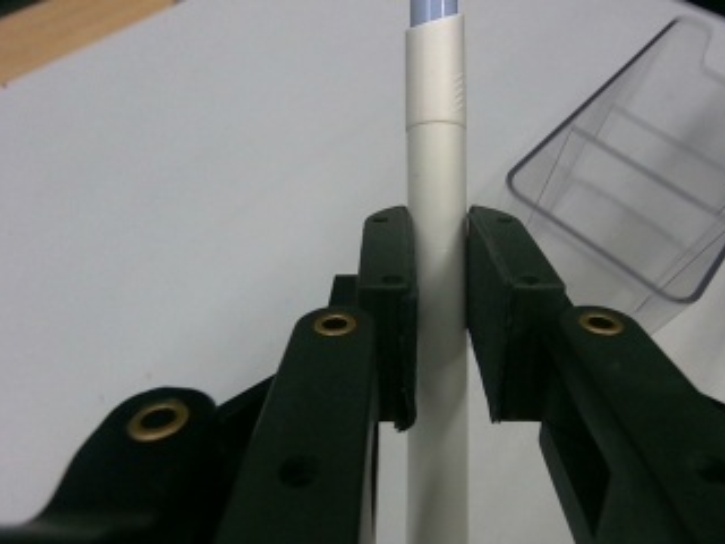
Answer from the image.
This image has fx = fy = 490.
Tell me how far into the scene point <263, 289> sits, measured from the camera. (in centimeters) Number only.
24.2
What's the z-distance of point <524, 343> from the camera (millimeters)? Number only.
81
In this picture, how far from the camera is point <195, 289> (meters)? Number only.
0.243
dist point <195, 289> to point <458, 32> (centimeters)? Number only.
17.7
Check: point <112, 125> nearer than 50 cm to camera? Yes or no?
Yes.
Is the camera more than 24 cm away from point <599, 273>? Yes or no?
No.
